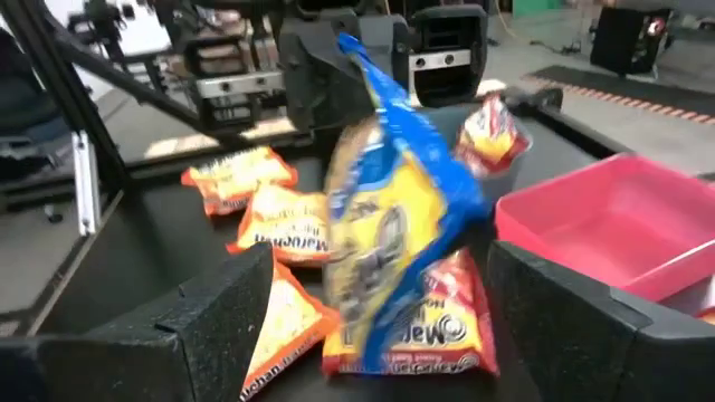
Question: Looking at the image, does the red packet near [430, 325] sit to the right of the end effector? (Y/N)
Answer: Y

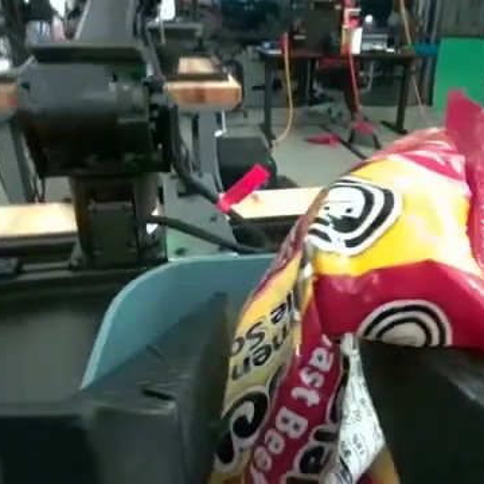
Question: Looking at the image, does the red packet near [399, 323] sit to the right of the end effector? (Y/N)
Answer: Y

